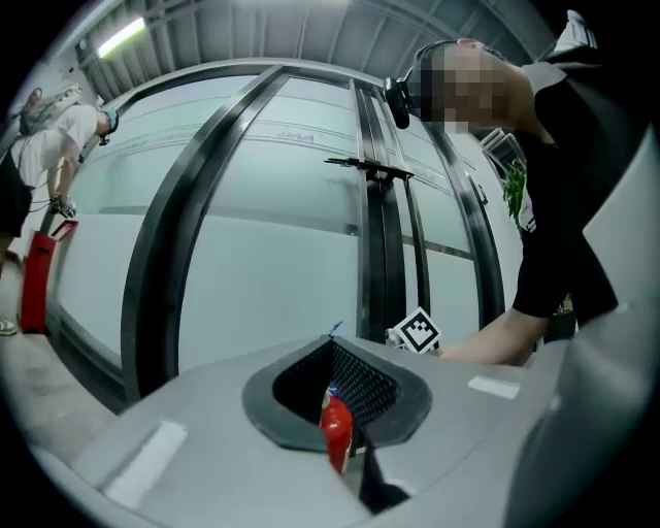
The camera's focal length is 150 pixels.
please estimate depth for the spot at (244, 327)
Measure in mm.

approx. 431 mm

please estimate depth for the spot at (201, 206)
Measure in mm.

approx. 478 mm

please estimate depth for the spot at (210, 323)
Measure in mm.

approx. 406 mm

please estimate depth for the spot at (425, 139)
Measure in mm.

approx. 1062 mm

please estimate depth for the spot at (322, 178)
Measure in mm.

approx. 643 mm

